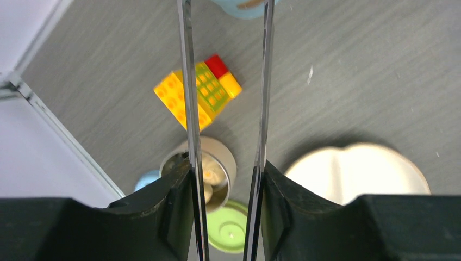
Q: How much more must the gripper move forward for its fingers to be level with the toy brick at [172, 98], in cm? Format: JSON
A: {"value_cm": 10.4}
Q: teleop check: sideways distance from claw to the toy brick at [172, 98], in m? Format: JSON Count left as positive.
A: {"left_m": 0.059}
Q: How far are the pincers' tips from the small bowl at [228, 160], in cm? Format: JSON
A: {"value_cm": 22.2}
